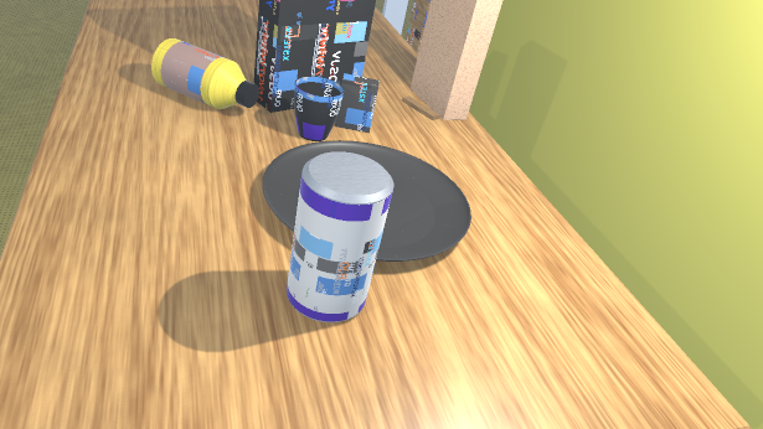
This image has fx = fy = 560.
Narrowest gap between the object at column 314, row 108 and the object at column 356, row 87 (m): 0.01 meters
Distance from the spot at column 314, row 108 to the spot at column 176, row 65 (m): 0.18 meters
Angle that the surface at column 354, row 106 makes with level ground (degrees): 90°
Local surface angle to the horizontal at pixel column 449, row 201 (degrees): 20°
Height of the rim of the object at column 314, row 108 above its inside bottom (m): 0.06 meters
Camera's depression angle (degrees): 34°
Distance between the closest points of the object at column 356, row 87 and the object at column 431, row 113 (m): 0.10 meters
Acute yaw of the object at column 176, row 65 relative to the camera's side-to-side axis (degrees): 26°
